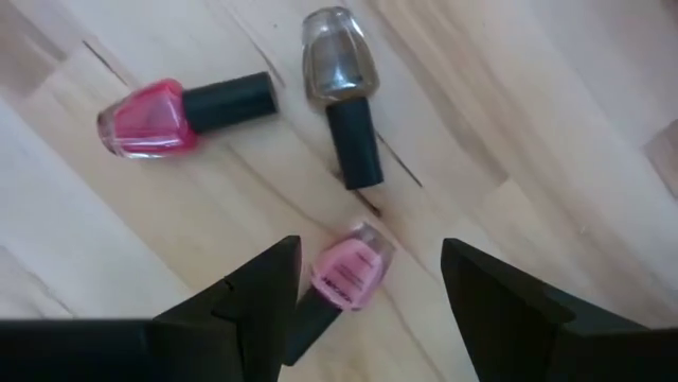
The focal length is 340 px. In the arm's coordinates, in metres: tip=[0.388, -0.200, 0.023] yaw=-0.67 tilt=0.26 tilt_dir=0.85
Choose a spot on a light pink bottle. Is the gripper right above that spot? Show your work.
Light pink bottle: at (344, 272)
Where the gripper would land: (362, 227)
Error right in the image ≈ -0.007 m
Error up in the image ≈ -0.016 m
Image right, in the arm's axes = (cos(yaw), sin(yaw)) = (cos(-0.67), sin(-0.67)) = (0.784, -0.621)
Image up, in the arm's axes = (-sin(yaw), cos(yaw)) = (0.621, 0.784)
Move = error right × image right + error up × image up = -0.007 × (0.784, -0.621) + (-0.016) × (0.621, 0.784) = (-0.015, -0.008) m
Goal = tip + move = (0.388, -0.200) + (-0.015, -0.008) = (0.373, -0.208) m
Distance to move = √((-0.015)² + (-0.008)²) = 0.017 m
Lined up (within 0.02 m)? 0.017 < 0.02, so yes
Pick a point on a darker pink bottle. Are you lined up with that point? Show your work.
Darker pink bottle: at (181, 110)
Where the gripper would land: (362, 227)
Error right in the image ≈ -0.067 m
Error up in the image ≈ 0.046 m
Image right, in the arm's axes = (cos(yaw), sin(yaw)) = (cos(-0.67), sin(-0.67)) = (0.784, -0.621)
Image up, in the arm's axes = (-sin(yaw), cos(yaw)) = (0.621, 0.784)
Move = error right × image right + error up × image up = -0.067 × (0.784, -0.621) + 0.046 × (0.621, 0.784) = (-0.024, 0.078) m
Goal = tip + move = (0.388, -0.200) + (-0.024, 0.078) = (0.364, -0.122) m
Distance to move = √((-0.024)² + 0.078²) = 0.082 m
Lined up (within 0.02 m)? 0.082 ≥ 0.02, so no
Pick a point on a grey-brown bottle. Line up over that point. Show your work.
Grey-brown bottle: at (341, 85)
Where the gripper would land: (362, 227)
Error right in the image ≈ -0.008 m
Error up in the image ≈ 0.056 m
Image right, in the arm's axes = (cos(yaw), sin(yaw)) = (cos(-0.67), sin(-0.67)) = (0.784, -0.621)
Image up, in the arm's axes = (-sin(yaw), cos(yaw)) = (0.621, 0.784)
Move = error right × image right + error up × image up = -0.008 × (0.784, -0.621) + 0.056 × (0.621, 0.784) = (0.029, 0.049) m
Goal = tip + move = (0.388, -0.200) + (0.029, 0.049) = (0.417, -0.151) m
Distance to move = √(0.029² + 0.049²) = 0.057 m
Lined up before the move (within 0.02 m)? 0.057 ≥ 0.02, so no
